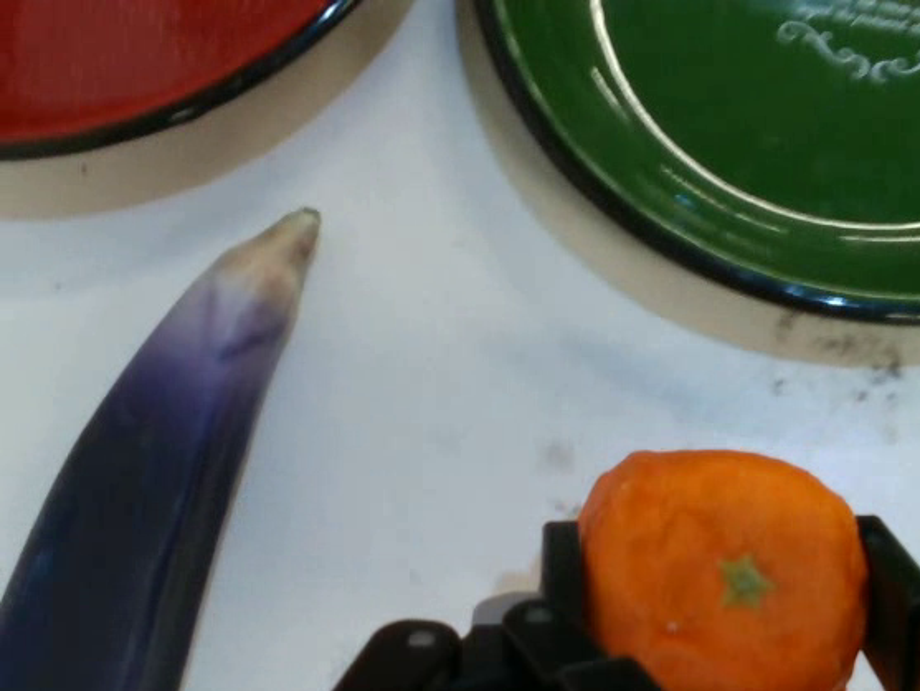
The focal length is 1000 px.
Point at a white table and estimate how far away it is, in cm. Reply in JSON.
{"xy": [446, 412], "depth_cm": 27.5}
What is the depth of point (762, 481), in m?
0.164
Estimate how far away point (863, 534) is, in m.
0.169
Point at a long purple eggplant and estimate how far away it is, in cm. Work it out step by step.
Position in the image: (124, 513)
Endpoints: (60, 471), (223, 521)
Size in pixels = sqrt((223 - 60)^2 + (521 - 471)^2) = 170 px
Actual size ≈ 4.1 cm
Depth = focal length * actual size / size in pixels = 1000 * 4.1 / 170 = 24.1 cm
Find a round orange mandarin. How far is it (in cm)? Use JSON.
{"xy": [724, 582], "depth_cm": 15.5}
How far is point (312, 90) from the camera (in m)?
0.295
